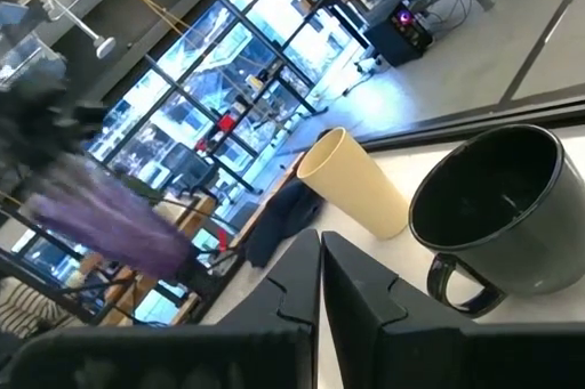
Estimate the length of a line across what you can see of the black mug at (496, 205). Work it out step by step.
Real size ≈ 11.8 cm
Edge pixels: (474, 138), (526, 295)
Size in pixels = √((526 − 474)² + (295 − 138)²) = 165 px
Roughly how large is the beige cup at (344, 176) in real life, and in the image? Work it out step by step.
Real size ≈ 14.5 cm
Edge pixels: (314, 146), (399, 231)
Size in pixels = √((399 − 314)² + (231 − 146)²) = 120 px
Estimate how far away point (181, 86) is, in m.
4.219
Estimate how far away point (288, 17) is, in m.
4.369
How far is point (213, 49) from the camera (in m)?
4.250
